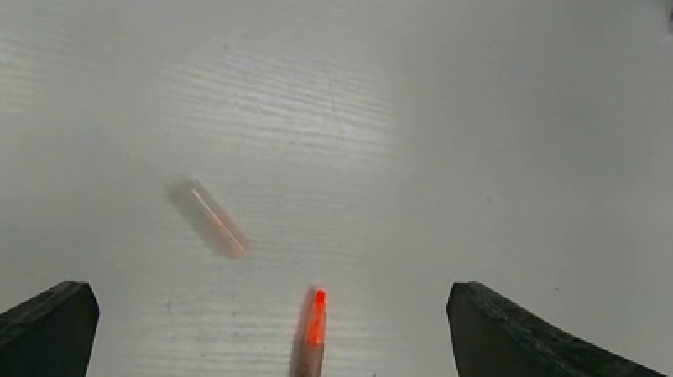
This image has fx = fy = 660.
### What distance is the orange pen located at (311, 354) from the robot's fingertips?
7.1 in

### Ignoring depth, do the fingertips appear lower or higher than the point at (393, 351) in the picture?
higher

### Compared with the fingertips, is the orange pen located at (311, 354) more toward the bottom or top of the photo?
bottom

